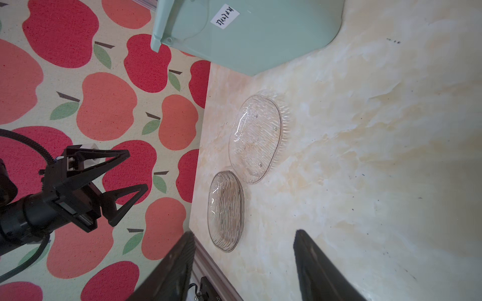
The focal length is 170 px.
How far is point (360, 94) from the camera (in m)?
0.183
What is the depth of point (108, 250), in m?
0.481
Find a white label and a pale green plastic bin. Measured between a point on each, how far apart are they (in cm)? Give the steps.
White label: pixel (226, 15), depth ≈ 18.7 cm
Pale green plastic bin: pixel (275, 30), depth ≈ 20.4 cm
Gap in the image plane ≈ 5.7 cm
Depth gap = 20.4 − 18.7 = 1.7 cm
Straight-line distance = √(gap in the image plane² + depth gap²) = √(5.7² + 1.7²) = 5.9 cm
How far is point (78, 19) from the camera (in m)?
0.466
